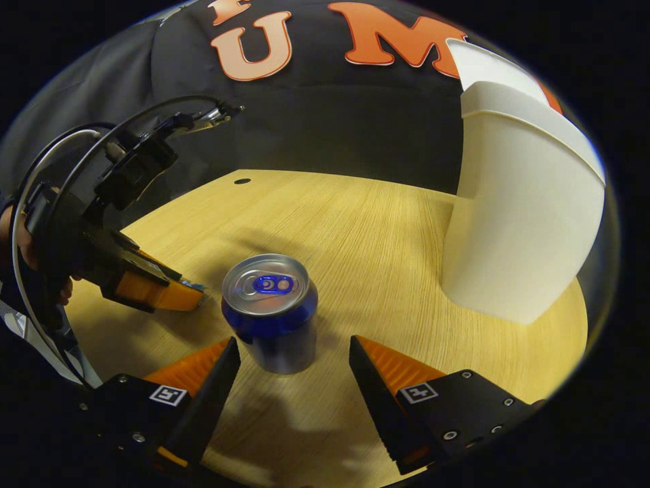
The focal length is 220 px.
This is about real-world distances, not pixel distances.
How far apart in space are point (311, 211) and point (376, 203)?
14.3 cm

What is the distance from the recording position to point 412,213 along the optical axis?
0.416m

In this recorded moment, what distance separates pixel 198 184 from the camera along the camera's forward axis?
66.9 cm

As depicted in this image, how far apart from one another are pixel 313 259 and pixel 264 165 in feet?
1.760

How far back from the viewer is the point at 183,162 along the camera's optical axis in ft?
1.953

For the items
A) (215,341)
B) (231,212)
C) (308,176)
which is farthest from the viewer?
(308,176)

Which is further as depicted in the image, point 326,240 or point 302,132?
point 302,132

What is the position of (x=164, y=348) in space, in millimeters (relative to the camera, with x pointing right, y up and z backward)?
(-170, -131, -163)

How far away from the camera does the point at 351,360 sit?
0.444 feet

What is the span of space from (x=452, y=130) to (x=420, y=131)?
8.8 centimetres

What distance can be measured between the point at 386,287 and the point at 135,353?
0.321 m

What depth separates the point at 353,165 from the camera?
584mm

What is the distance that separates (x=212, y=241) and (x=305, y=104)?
0.475 metres

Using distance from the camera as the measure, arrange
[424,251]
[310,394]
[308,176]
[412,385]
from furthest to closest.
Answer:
1. [308,176]
2. [424,251]
3. [310,394]
4. [412,385]

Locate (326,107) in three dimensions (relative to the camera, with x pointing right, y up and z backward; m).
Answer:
(0.022, 0.408, -0.470)

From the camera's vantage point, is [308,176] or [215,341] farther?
[308,176]

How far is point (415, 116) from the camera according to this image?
0.410 m

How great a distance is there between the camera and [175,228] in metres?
0.383

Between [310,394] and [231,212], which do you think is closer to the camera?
[310,394]

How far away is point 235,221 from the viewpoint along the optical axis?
0.391 m

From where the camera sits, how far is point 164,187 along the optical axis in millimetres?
514

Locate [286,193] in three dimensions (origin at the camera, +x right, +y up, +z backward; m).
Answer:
(-0.090, 0.137, -0.499)

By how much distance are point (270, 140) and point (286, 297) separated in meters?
0.646
